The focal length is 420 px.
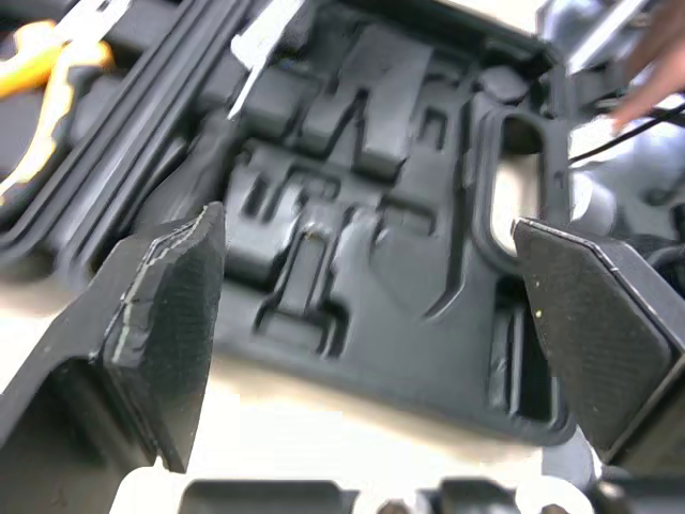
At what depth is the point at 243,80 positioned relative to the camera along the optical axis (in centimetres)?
18.3

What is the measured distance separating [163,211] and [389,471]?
0.112 metres

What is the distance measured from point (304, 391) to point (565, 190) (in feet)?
0.509

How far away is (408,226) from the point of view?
7.07 inches

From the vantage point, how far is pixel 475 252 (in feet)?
0.576

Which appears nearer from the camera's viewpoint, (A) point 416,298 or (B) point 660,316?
(B) point 660,316

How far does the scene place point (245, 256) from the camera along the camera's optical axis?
0.492ft

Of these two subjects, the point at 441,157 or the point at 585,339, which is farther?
the point at 441,157

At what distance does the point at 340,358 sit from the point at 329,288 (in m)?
0.027

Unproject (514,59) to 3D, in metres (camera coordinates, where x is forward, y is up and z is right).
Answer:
(0.241, 0.113, 0.099)

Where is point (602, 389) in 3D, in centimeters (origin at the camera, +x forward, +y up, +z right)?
(6.9, -2.2, 4.3)

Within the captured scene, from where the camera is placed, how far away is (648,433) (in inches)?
2.40

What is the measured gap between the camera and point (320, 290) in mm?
155

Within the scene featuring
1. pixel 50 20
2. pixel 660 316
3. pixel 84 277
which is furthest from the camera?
pixel 50 20

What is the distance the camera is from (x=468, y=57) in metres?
0.243

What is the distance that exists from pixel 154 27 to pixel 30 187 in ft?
0.315

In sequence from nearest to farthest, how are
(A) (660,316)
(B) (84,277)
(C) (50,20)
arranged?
(A) (660,316) < (B) (84,277) < (C) (50,20)

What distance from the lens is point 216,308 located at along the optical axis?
9.1 centimetres

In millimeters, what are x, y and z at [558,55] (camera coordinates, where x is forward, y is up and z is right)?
(239, 115, 123)

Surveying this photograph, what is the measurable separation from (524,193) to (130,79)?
0.605ft

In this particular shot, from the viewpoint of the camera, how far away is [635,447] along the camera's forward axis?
0.064 meters

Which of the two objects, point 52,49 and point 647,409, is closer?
point 647,409

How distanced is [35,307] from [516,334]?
0.173 meters
